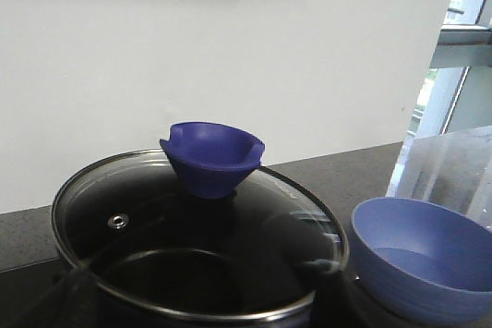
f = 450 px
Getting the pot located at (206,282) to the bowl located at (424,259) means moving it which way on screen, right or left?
Right.
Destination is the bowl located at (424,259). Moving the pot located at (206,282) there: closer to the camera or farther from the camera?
Farther.
